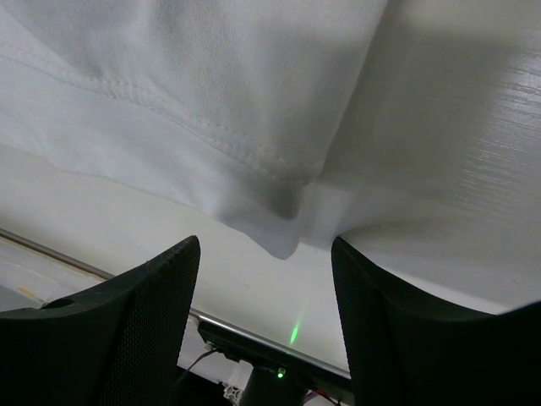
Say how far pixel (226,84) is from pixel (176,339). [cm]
8.6cm
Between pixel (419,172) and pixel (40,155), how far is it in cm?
19.6cm
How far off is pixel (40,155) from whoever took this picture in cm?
18.4cm
